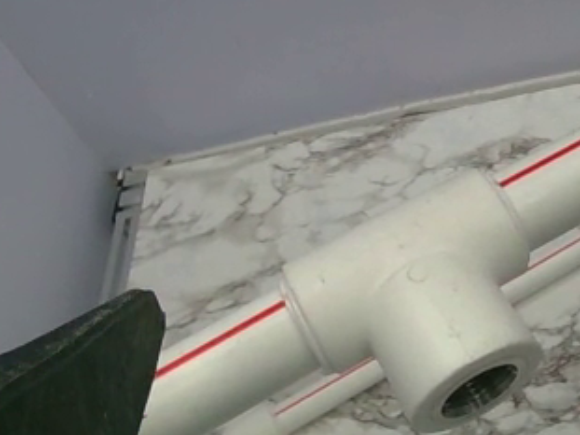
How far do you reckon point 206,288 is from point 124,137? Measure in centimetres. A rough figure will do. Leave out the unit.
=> 23
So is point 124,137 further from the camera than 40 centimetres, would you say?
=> Yep
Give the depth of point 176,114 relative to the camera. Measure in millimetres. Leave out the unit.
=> 821
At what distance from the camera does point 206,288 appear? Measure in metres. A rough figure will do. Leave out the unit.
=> 0.72
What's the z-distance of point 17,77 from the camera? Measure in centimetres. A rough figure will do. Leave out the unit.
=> 76
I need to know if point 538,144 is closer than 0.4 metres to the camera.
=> Nope
